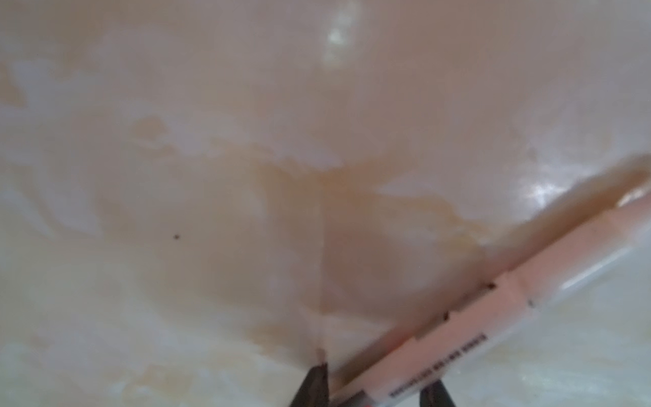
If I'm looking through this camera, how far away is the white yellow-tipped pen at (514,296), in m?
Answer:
0.067
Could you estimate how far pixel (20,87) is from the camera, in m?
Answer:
0.072
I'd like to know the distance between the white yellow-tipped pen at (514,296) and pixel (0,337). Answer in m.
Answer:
0.163
